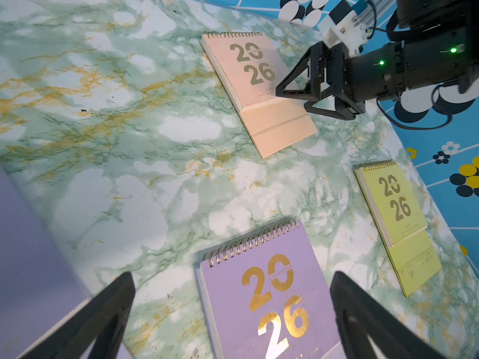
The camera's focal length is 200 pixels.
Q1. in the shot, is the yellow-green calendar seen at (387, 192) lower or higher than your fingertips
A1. Higher

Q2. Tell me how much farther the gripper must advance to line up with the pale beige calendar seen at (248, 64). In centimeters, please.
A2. 33.3 cm

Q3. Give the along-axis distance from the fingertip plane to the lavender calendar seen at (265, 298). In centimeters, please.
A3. 7.4 cm

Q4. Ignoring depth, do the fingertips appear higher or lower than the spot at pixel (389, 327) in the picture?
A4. Higher

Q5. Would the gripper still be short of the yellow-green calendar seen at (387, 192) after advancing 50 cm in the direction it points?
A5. No

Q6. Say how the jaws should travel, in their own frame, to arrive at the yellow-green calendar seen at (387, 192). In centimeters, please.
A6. Right 31.2 cm, down 13.0 cm and forward 27.0 cm

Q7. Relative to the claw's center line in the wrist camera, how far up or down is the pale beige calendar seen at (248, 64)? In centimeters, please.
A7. Up 8.2 cm

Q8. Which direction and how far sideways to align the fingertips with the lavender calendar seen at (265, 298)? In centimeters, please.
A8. Right 4.1 cm

